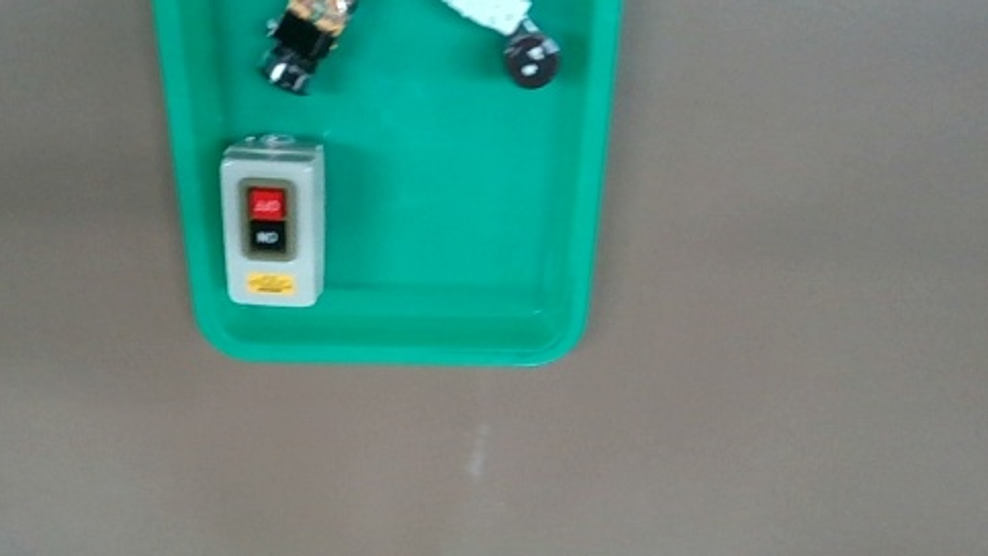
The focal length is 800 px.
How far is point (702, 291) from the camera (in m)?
0.54
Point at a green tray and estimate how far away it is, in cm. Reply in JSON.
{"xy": [465, 174], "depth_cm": 51.2}
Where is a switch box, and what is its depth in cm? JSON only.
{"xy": [273, 174], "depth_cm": 46.5}
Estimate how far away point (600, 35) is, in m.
0.45
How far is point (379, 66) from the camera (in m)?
0.48
